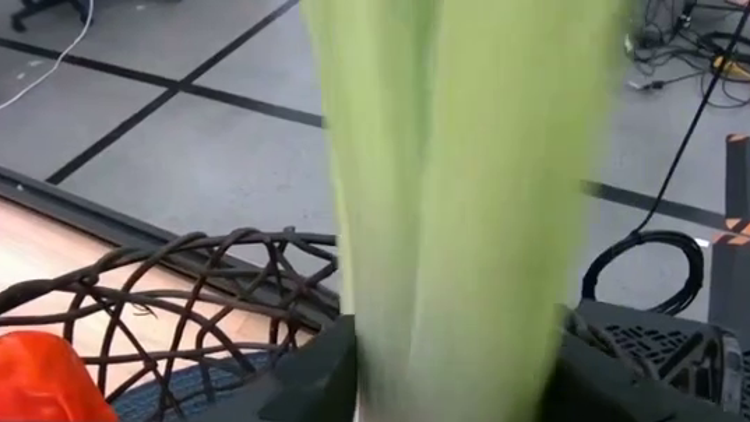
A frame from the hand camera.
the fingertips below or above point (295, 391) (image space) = above
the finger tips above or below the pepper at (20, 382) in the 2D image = above
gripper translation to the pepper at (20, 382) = 13 cm to the left, 3 cm down and 2 cm forward
